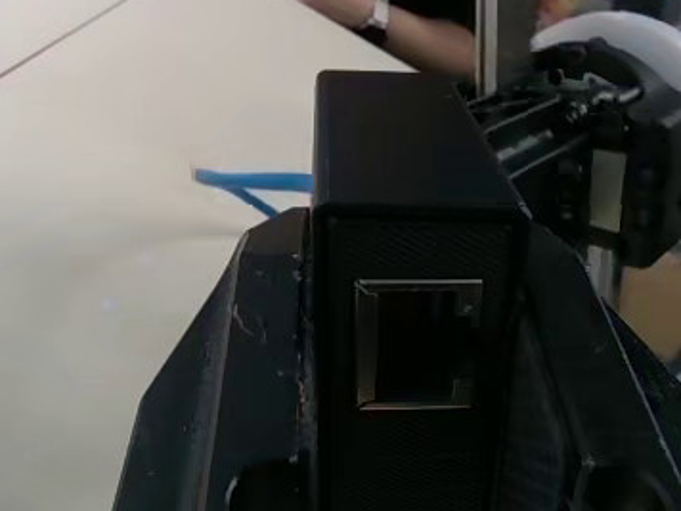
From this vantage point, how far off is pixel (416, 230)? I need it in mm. I'd estimate 72 mm.
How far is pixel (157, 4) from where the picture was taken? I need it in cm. The depth is 51.5 cm.
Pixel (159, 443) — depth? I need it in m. Somewhere near 0.064 m.
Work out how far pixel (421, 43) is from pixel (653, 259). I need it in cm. Roughly 68.7 cm in a straight line.
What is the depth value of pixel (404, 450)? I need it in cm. I'd say 8.0 cm.
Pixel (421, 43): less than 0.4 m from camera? No
